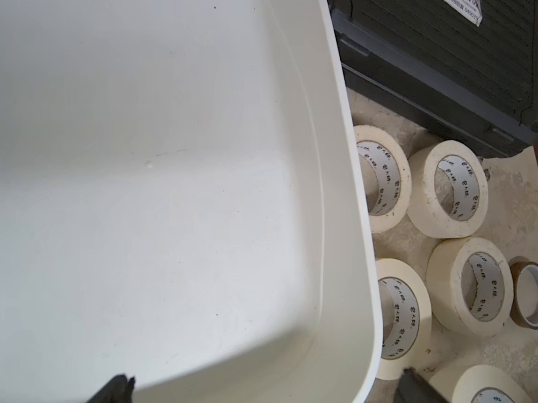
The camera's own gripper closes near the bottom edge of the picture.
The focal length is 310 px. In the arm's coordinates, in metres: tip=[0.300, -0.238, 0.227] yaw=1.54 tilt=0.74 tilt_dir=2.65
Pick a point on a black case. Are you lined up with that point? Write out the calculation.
Black case: pixel (456, 74)
Where the gripper would land if it went straight down: (182, 315)
Gap right in the picture ≈ 0.285 m
Gap up in the picture ≈ 0.249 m
Picture right, in the arm's axes = (cos(yaw), sin(yaw)) = (cos(1.54), sin(1.54)) = (0.031, 1.000)
Picture up, in the arm's axes = (-sin(yaw), cos(yaw)) = (-1.000, 0.031)
Move = gap right · picture right + gap up · picture up = 0.285 · (0.031, 1.000) + 0.249 · (-1.000, 0.031) = (-0.240, 0.293) m
New position = tip + move = (0.300, -0.238) + (-0.240, 0.293) = (0.060, 0.055) m
Length of the move = √((-0.240)² + 0.293²) = 0.379 m
Lined up (within 0.02 m)? 0.379 ≥ 0.02, so no
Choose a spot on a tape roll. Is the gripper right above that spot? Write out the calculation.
Tape roll: pixel (449, 157)
Where the gripper would land if it went straight down: (182, 315)
Gap right in the picture ≈ 0.330 m
Gap up in the picture ≈ 0.177 m
Picture right, in the arm's axes = (cos(yaw), sin(yaw)) = (cos(1.54), sin(1.54)) = (0.031, 1.000)
Picture up, in the arm's axes = (-sin(yaw), cos(yaw)) = (-1.000, 0.031)
Move = gap right · picture right + gap up · picture up = 0.330 · (0.031, 1.000) + 0.177 · (-1.000, 0.031) = (-0.167, 0.335) m
New position = tip + move = (0.300, -0.238) + (-0.167, 0.335) = (0.133, 0.097) m
Length of the move = √((-0.167)² + 0.335²) = 0.374 m
Lined up (within 0.02 m)? 0.374 ≥ 0.02, so no
